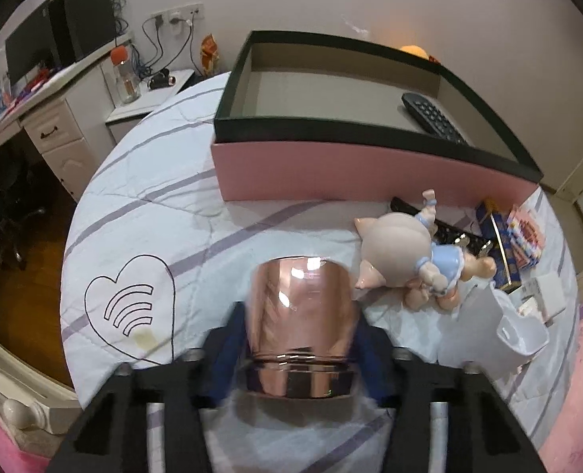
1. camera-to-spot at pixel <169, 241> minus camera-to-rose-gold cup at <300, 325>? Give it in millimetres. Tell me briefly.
48 mm, approximately.
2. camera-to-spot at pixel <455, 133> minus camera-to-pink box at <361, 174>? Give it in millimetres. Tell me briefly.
59 mm, approximately.
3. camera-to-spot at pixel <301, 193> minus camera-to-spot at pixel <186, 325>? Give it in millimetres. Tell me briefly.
43 mm, approximately.
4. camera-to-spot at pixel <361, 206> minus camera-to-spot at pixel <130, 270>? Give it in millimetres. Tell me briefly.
38 mm, approximately.
